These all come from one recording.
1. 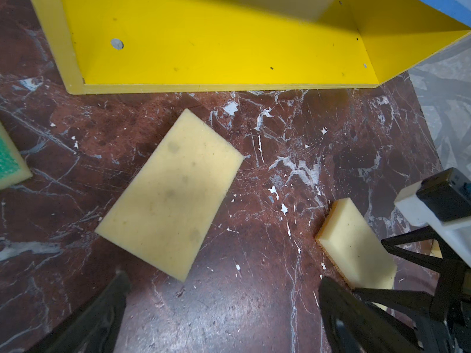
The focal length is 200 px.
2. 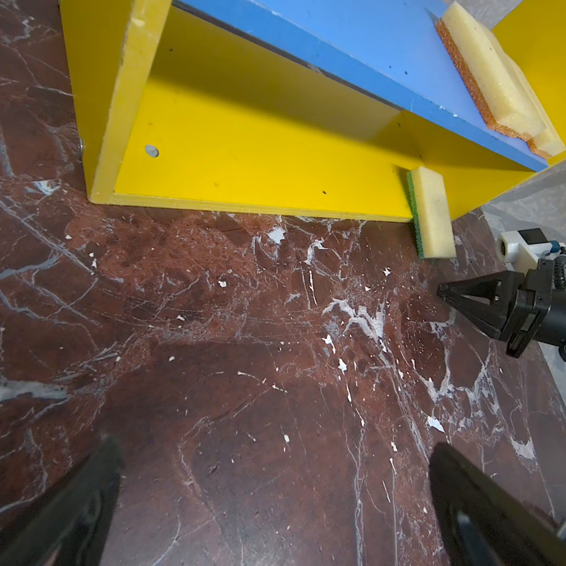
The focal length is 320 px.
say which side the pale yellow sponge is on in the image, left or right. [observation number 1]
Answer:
right
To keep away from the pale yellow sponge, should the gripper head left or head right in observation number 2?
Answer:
left
